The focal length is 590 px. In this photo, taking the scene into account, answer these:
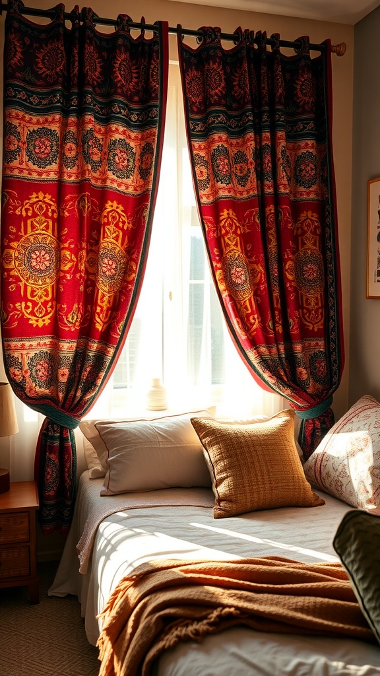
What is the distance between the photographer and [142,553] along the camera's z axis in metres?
2.06

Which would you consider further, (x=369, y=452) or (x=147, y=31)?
(x=147, y=31)

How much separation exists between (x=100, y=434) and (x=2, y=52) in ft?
6.26

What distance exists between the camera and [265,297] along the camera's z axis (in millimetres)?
3168

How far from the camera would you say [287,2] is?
3111mm

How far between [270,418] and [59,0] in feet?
7.68

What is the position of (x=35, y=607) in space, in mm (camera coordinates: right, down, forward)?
(-708, 1239, 2729)

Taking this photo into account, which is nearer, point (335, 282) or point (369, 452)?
point (369, 452)

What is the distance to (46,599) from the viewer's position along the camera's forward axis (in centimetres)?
280

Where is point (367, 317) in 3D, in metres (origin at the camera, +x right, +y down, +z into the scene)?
(1.00, -0.11, 3.34)

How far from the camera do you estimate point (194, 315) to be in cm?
329

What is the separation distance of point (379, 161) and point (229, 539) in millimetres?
2142

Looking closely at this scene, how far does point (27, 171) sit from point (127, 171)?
49 cm

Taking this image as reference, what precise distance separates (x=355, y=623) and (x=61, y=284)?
1982mm

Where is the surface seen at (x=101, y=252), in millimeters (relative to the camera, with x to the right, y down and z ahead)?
(-439, -423, 2936)

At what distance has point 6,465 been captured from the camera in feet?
9.91

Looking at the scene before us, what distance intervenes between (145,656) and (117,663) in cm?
13

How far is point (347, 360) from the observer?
3.55 m

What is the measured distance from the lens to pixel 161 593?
5.63 ft

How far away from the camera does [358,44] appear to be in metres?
3.39

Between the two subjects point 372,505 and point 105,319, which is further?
point 105,319
